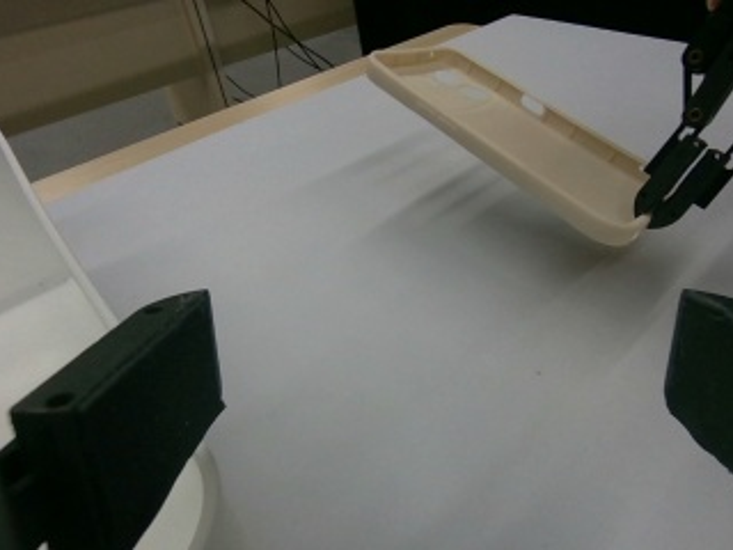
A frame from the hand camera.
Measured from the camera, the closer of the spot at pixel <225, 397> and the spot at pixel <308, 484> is the spot at pixel <308, 484>.
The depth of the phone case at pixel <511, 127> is 0.278 m.
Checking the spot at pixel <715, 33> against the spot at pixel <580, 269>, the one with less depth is the spot at pixel <715, 33>.
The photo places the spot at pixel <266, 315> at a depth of 0.269 m.
